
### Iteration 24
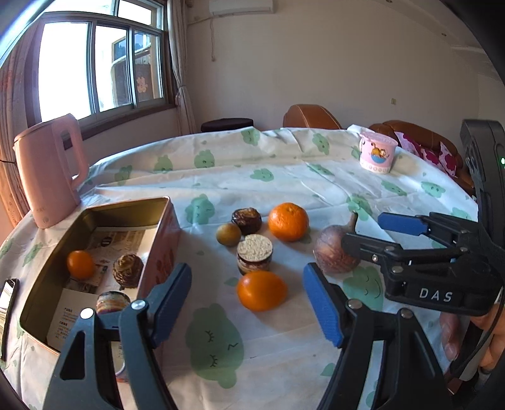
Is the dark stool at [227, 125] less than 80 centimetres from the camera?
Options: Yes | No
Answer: No
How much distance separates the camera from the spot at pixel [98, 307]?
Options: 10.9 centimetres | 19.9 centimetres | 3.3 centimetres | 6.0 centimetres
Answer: 10.9 centimetres
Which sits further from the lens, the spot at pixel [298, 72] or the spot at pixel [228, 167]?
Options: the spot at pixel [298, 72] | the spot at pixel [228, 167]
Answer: the spot at pixel [298, 72]

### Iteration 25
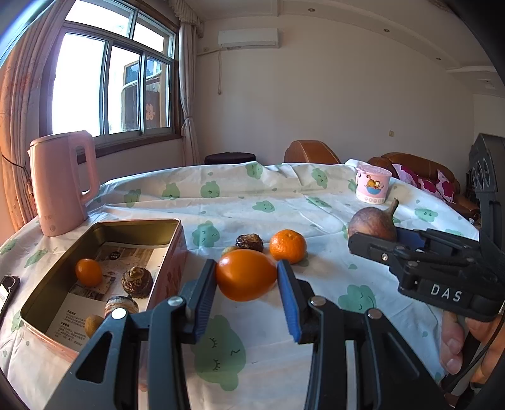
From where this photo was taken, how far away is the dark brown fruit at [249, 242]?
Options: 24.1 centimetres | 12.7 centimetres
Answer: 24.1 centimetres

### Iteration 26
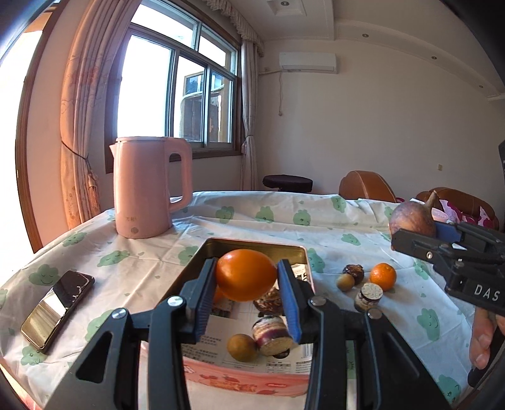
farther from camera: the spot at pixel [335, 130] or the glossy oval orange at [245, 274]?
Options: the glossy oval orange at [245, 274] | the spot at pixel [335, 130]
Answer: the spot at pixel [335, 130]
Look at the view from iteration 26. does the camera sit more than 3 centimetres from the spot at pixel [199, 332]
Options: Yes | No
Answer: Yes

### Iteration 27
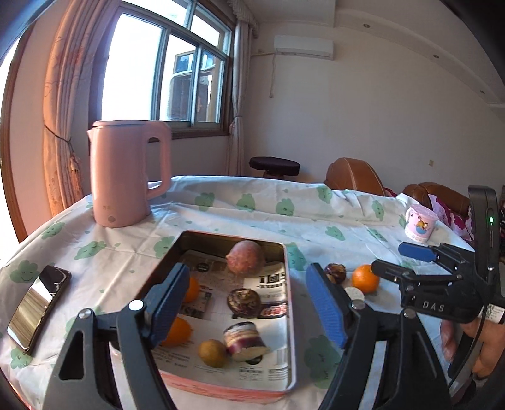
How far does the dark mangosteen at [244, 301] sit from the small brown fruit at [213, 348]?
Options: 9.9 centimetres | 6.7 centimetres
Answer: 6.7 centimetres
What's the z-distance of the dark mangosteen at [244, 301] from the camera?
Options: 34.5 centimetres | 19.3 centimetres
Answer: 19.3 centimetres

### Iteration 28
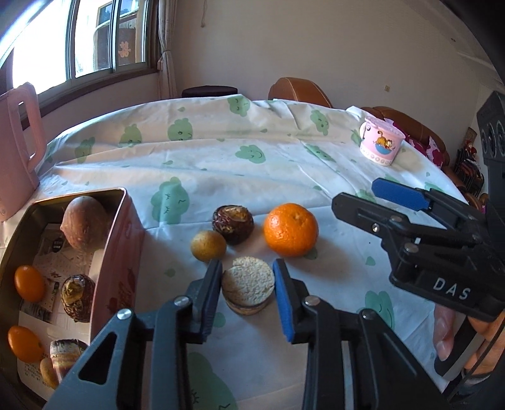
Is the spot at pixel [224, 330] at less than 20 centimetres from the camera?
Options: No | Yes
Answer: Yes
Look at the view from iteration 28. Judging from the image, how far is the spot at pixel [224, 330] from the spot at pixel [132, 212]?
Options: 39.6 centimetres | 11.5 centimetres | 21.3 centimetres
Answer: 11.5 centimetres
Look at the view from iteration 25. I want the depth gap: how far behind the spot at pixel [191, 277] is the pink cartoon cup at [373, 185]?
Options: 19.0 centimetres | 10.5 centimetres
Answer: 19.0 centimetres
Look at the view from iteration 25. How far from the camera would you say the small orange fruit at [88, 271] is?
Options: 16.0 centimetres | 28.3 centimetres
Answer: 16.0 centimetres
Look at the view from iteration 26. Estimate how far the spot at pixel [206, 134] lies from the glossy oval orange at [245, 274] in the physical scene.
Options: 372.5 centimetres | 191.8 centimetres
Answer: 191.8 centimetres
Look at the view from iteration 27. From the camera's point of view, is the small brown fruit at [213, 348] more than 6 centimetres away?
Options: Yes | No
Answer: Yes
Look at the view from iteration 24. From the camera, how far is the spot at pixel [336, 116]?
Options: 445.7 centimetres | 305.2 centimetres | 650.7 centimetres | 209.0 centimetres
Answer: 209.0 centimetres
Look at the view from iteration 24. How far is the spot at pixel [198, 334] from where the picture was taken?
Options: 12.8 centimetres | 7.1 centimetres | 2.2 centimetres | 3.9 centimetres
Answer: 12.8 centimetres
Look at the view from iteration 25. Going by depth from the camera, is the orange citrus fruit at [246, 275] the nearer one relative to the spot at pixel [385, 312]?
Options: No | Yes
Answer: Yes
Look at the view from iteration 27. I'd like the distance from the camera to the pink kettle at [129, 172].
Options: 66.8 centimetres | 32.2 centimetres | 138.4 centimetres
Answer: 32.2 centimetres
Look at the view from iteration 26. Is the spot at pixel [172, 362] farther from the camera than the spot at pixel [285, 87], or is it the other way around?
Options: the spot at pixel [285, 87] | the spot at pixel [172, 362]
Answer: the spot at pixel [285, 87]
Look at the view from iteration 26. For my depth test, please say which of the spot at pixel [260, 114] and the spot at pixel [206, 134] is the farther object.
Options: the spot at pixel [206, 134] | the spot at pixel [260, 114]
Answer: the spot at pixel [260, 114]
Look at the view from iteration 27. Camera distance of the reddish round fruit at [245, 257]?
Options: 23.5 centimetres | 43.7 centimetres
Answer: 23.5 centimetres
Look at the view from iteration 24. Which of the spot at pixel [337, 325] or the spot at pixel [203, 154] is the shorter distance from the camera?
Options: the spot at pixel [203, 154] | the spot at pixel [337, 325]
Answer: the spot at pixel [337, 325]
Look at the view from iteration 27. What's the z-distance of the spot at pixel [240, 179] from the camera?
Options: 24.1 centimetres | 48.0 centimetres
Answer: 48.0 centimetres
